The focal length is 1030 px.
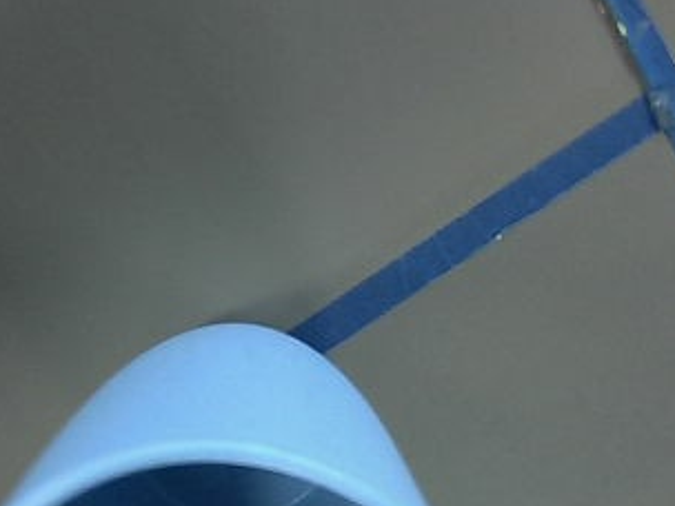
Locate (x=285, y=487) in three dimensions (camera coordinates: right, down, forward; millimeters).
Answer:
(-13, 57, 247)

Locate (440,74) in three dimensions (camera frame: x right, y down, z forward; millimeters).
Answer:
(23, -41, 238)

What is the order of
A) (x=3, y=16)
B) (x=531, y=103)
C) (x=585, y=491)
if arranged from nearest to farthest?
(x=3, y=16), (x=531, y=103), (x=585, y=491)

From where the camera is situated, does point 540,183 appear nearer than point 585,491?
Yes

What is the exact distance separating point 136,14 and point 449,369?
111mm

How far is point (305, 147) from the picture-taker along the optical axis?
23.7 centimetres

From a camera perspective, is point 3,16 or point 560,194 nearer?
point 3,16

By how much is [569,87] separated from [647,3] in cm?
2.6

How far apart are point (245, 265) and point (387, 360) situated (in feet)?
0.140

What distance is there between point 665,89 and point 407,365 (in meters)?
0.089

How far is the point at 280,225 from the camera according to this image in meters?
0.240

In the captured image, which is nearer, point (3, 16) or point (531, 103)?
point (3, 16)

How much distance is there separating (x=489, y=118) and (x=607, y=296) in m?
0.054

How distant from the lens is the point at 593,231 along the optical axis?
0.826ft

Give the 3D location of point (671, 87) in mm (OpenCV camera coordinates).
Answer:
(79, -39, 247)

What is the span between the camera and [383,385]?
0.829 ft

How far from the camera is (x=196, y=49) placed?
228 mm

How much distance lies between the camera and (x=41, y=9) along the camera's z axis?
0.222 metres

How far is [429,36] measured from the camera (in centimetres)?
23.5

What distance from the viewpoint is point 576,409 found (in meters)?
0.262

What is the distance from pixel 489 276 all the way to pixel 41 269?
10.6 centimetres

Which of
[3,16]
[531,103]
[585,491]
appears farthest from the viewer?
[585,491]

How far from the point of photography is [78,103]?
0.227 meters
